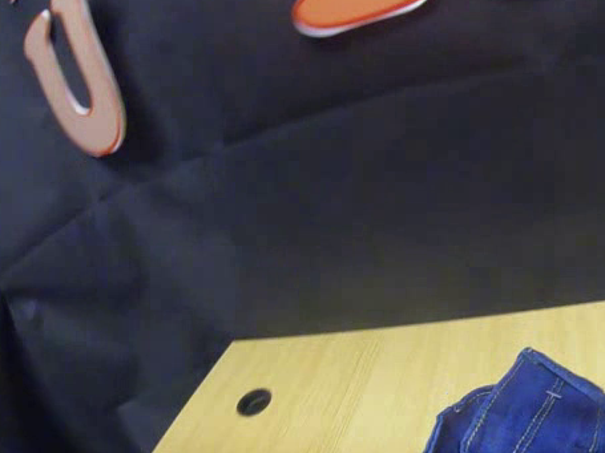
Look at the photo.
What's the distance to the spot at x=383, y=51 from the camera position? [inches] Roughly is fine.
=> 13 in, roughly.
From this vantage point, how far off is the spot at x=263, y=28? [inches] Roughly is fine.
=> I'd estimate 15 in.
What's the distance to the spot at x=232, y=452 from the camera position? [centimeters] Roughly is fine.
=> Roughly 49 cm from the viewpoint.
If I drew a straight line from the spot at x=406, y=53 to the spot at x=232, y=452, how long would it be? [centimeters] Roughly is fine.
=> They're about 55 cm apart.
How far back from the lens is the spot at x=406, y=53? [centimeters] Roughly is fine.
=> Looks like 33 cm.
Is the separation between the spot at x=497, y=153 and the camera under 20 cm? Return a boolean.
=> False
